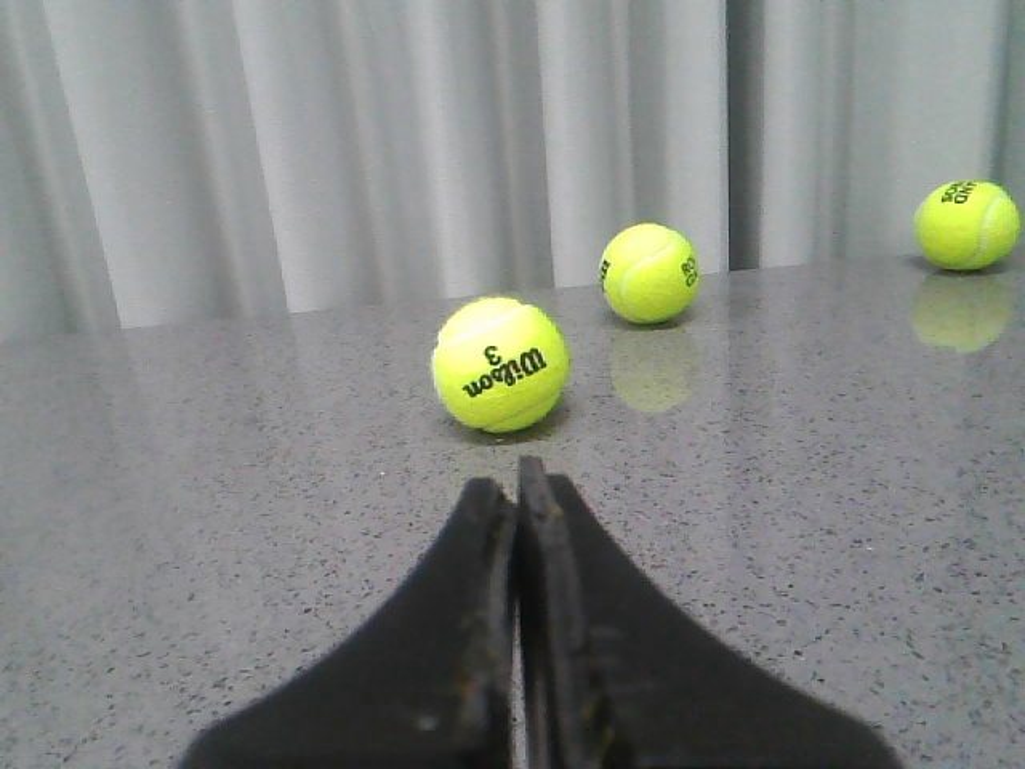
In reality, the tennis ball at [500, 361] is 2.6 inches wide.
